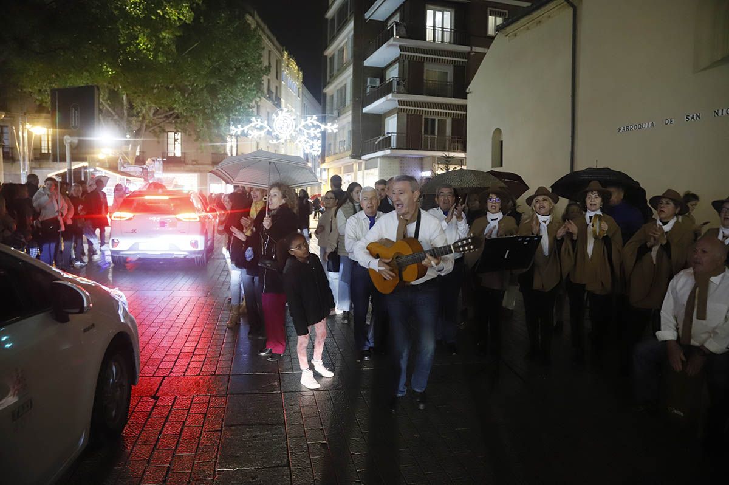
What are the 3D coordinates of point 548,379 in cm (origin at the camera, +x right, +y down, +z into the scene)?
(195, 146, 572)

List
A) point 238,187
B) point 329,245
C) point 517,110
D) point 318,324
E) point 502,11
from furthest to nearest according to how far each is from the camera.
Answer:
point 502,11 > point 517,110 > point 238,187 > point 329,245 > point 318,324

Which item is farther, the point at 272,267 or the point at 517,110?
the point at 517,110

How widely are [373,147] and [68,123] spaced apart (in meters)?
21.9

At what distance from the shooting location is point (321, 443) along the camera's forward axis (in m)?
4.18

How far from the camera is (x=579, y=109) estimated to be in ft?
45.6

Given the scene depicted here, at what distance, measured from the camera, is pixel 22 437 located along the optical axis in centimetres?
253

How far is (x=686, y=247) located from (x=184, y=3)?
1928 centimetres

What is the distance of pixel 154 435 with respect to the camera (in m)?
4.21

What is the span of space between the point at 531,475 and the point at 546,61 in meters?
14.1

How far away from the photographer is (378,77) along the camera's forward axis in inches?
1431

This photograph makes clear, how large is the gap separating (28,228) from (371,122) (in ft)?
91.8

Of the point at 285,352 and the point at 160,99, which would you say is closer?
the point at 285,352

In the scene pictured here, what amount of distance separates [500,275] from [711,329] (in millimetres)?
2263

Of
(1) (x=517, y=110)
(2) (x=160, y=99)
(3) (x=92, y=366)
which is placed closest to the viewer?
(3) (x=92, y=366)

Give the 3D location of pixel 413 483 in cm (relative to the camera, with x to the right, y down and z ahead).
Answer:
(33, 161, 360)

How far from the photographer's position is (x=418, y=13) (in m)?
31.5

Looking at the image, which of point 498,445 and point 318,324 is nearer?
point 498,445

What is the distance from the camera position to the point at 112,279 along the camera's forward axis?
11.2 meters

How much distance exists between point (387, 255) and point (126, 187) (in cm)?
2375

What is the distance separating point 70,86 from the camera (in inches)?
687

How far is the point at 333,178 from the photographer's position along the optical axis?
9.34m

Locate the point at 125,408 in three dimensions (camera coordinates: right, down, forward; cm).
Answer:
(-187, 129, 421)
